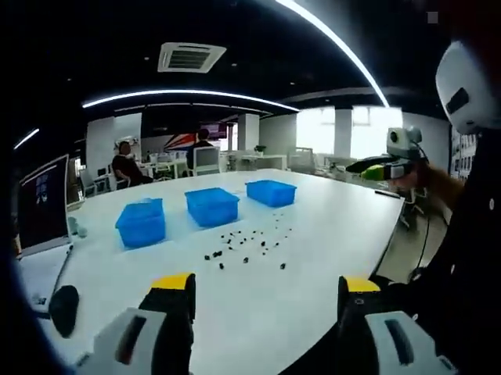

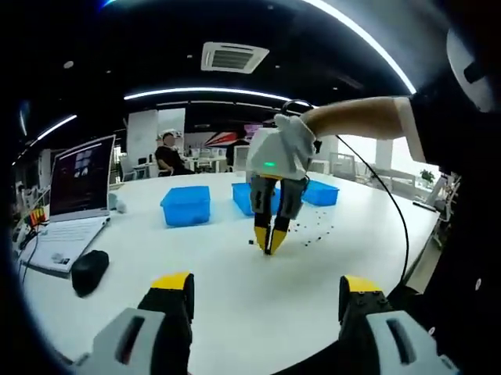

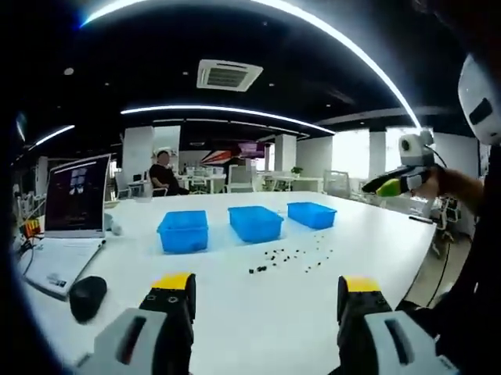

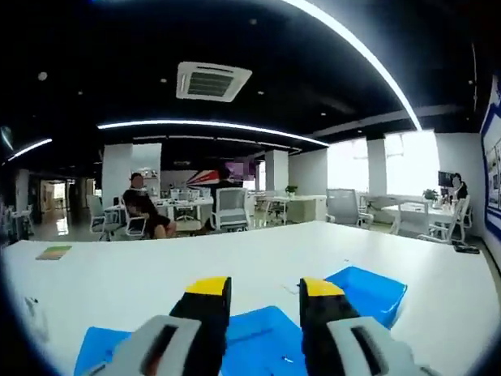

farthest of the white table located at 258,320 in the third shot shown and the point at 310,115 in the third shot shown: The point at 310,115 in the third shot shown.
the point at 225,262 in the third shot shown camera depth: 306mm.
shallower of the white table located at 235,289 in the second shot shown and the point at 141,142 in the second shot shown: The white table located at 235,289 in the second shot shown.
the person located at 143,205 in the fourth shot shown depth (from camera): 2095mm.
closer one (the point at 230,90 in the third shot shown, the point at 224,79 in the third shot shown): The point at 224,79 in the third shot shown.
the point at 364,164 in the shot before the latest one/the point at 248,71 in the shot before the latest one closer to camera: The point at 248,71 in the shot before the latest one.
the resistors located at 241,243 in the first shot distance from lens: 319mm.
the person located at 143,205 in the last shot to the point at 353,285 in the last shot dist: 2534mm.
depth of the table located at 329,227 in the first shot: 391mm.
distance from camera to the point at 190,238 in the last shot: 779mm.
